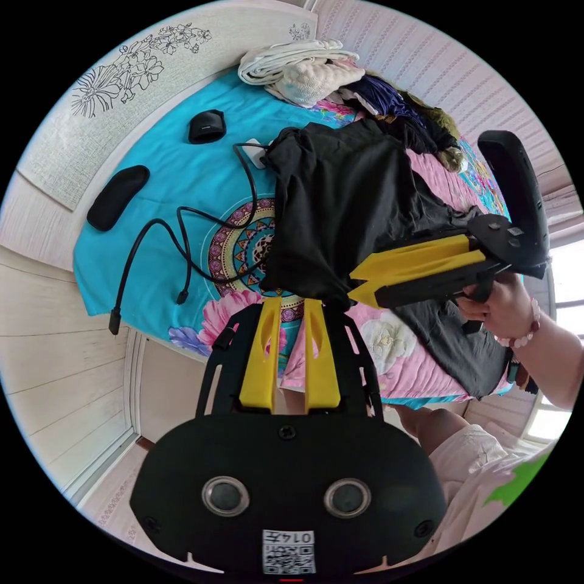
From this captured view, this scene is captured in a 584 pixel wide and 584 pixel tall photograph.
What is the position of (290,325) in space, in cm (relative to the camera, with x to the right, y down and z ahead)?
(-0.9, 4.6, 28.1)

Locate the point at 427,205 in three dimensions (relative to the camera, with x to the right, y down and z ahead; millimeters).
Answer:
(385, -266, 364)

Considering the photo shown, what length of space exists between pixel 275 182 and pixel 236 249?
0.157 metres

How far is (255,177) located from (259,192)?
0.136 feet

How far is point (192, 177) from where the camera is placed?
258 millimetres

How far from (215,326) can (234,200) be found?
0.230 meters

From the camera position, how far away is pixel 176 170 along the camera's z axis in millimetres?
248

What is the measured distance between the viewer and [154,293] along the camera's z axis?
245 mm

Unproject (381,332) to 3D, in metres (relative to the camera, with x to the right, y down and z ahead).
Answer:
(0.166, 0.068, 0.302)

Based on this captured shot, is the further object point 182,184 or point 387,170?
point 387,170

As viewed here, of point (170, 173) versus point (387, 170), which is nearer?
point (170, 173)

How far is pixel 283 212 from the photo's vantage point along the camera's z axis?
0.270 meters

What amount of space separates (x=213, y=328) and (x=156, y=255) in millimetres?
176

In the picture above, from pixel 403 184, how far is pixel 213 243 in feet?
1.558

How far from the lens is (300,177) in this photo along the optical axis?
30.0 cm

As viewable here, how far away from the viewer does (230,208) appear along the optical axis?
274 millimetres

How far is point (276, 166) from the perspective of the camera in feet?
0.860

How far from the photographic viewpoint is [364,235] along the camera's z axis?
0.288m

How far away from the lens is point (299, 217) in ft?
0.910

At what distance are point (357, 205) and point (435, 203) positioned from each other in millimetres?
325

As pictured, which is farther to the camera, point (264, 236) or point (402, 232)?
point (402, 232)
